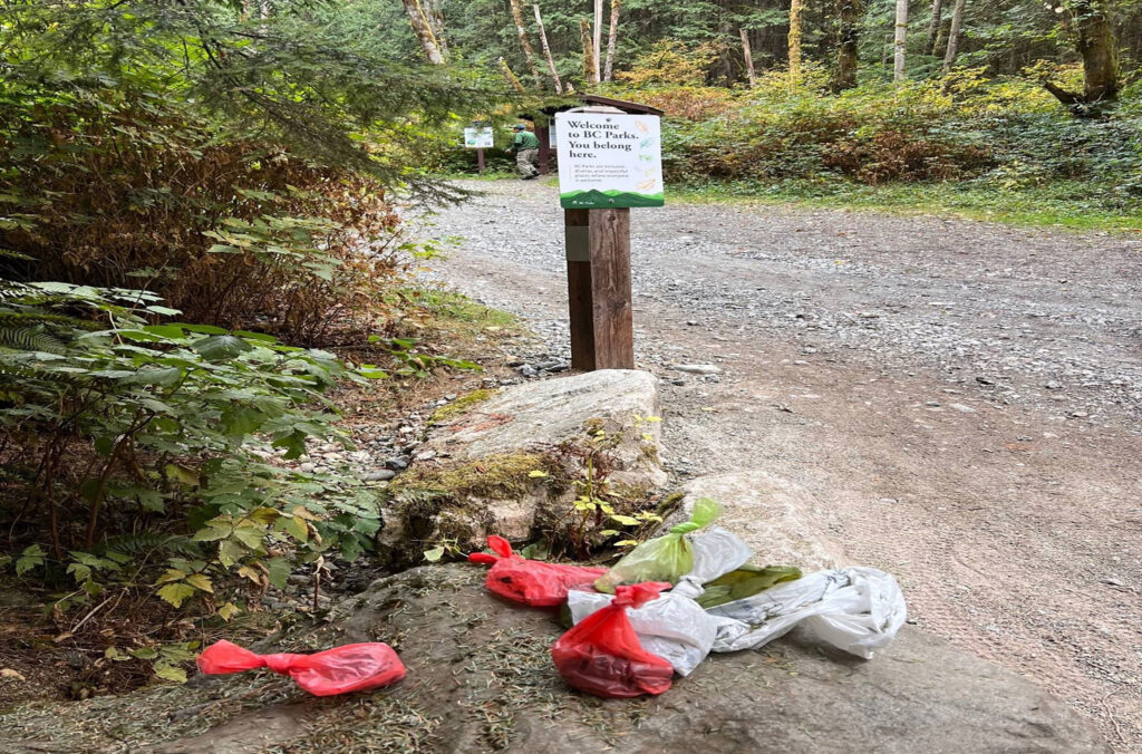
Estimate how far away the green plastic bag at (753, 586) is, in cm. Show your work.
Endpoints: (696, 601), (799, 569)
True size ≈ 34.2 cm
Apparent size = √((799 − 696)² + (601 − 569)²) = 108 px
Focal length ≈ 790 px
Distance = focal length × true size / apparent size = 790 × 34.2 / 108 = 250.2 cm
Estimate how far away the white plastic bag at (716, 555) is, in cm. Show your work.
Endpoints: (693, 555), (752, 555)
True size ≈ 19.8 cm
Apparent size = 752 − 693 = 59 px
Distance = focal length × true size / apparent size = 790 × 19.8 / 59 = 265.1 cm
